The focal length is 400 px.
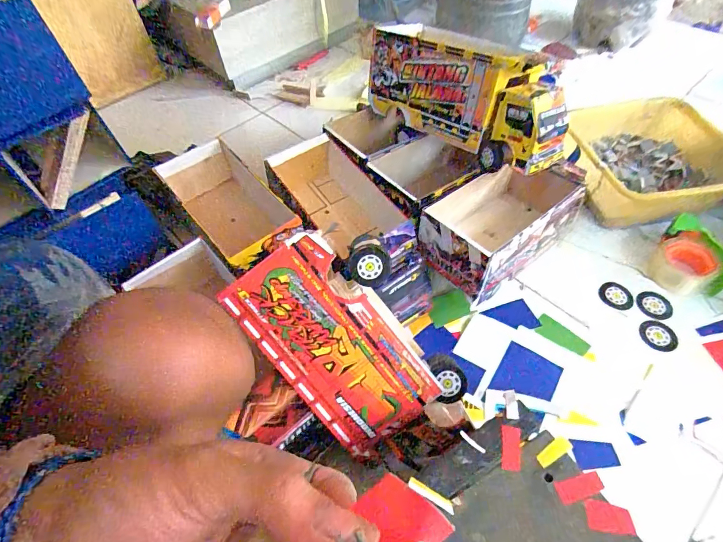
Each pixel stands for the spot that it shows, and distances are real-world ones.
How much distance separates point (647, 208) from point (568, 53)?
0.66 meters

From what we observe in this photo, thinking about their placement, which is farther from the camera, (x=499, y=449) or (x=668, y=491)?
(x=668, y=491)

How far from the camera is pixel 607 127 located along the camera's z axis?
0.85 m

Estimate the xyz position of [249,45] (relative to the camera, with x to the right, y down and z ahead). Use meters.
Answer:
(-0.310, -0.623, 1.114)

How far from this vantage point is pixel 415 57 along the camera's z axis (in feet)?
2.07

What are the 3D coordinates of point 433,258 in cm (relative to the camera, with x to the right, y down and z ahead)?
(10.9, -1.9, 61.8)

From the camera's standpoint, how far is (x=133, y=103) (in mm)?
1174

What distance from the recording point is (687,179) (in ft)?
2.55

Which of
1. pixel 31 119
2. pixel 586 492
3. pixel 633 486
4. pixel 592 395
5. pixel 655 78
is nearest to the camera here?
pixel 586 492

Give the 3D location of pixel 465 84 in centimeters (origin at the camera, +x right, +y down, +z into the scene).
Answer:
(15.3, -27.4, 59.3)

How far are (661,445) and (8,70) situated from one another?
93.5 centimetres

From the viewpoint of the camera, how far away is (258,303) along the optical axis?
17.98 inches

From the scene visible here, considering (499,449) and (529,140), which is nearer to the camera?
(499,449)

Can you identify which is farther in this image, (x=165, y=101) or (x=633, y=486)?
(x=165, y=101)

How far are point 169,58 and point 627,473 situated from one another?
142.4 cm

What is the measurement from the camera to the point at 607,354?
0.65 meters

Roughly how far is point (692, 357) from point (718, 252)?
0.19m

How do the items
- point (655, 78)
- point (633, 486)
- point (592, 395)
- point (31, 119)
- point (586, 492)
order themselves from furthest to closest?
point (655, 78) > point (592, 395) > point (633, 486) > point (31, 119) > point (586, 492)

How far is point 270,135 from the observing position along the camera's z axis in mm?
1163

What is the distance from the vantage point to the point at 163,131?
1.20 meters

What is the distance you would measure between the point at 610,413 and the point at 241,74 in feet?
3.90

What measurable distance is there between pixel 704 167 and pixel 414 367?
72.5 cm

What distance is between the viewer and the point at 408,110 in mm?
679
